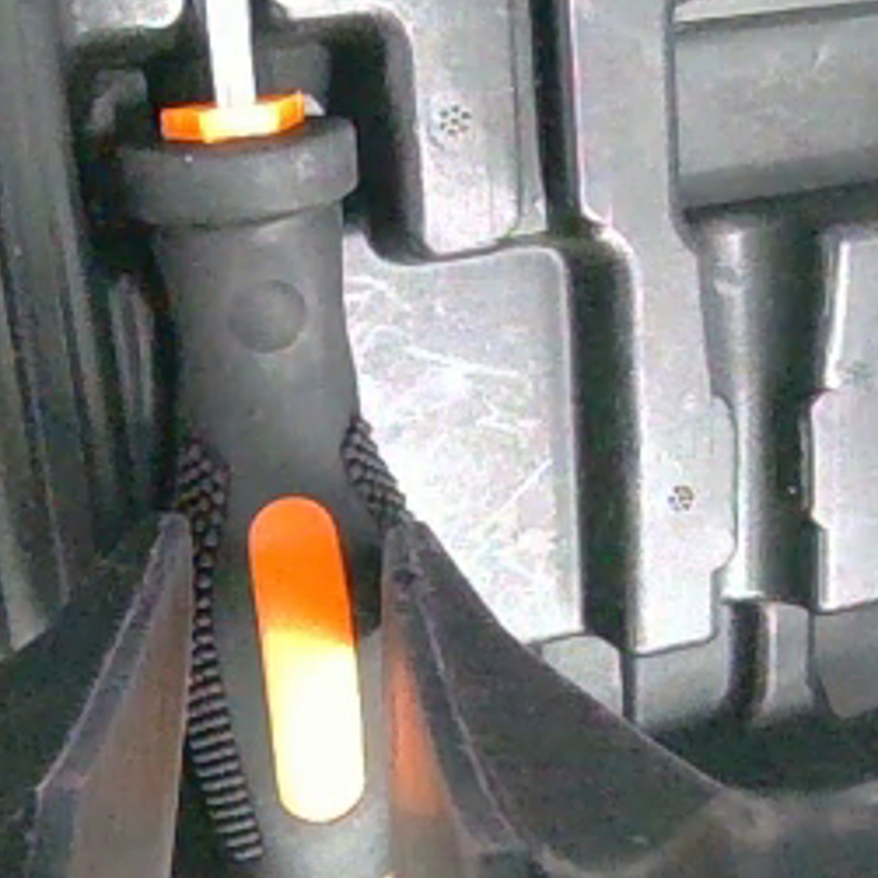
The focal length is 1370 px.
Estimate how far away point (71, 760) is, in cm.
8.4
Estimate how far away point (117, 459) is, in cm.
14.4
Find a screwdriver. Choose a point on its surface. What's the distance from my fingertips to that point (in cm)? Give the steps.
Where the fingertips would meet: at (278, 555), depth ≈ 14.9 cm
Screwdriver: at (246, 176), depth ≈ 13.1 cm
Forward = object depth - fingertip depth = 13.1 - 14.9 = -1.8 cm
Right of the fingertips ≈ -0.3 cm
Down from the fingertips ≈ -3.9 cm
Total distance = √(forward² + right² + down²) = √((-1.8)² + (-0.3)² + (-3.9)²) = 4.3 cm
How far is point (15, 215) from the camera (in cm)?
13.4
